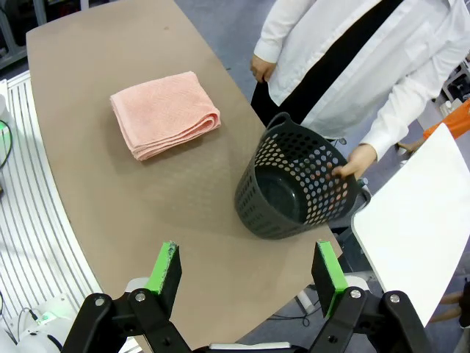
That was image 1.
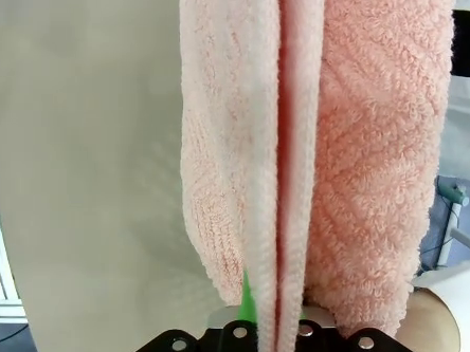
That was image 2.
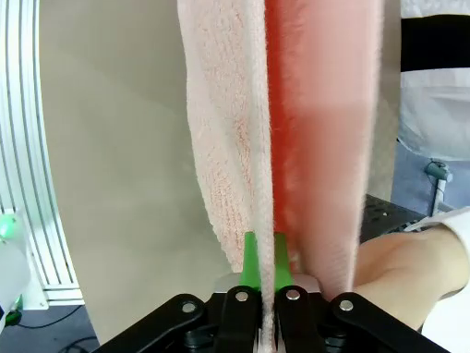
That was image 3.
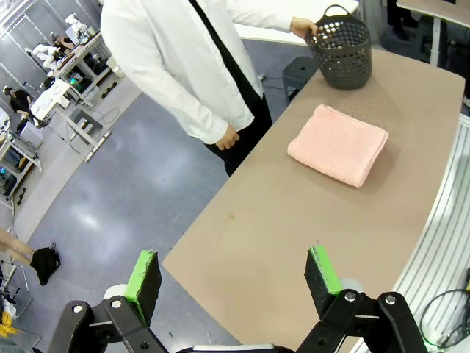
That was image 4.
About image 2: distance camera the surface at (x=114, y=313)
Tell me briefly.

Roughly 55.1 cm from the viewpoint.

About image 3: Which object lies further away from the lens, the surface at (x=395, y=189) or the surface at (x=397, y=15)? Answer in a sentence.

The surface at (x=395, y=189) is more distant.

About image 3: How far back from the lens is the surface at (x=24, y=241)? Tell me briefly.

Somewhere near 58.8 cm.

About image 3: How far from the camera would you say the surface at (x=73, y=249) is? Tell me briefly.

Roughly 49.4 cm.

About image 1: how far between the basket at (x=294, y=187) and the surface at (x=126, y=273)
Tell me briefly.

Roughly 48.0 cm in a straight line.

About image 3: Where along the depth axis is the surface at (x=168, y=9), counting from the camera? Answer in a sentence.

I'd estimate 42.3 cm.

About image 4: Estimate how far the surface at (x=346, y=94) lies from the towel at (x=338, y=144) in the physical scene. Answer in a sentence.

I get 27.2 cm.

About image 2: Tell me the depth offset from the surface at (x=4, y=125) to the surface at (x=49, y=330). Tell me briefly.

Around 9.9 cm, I think.

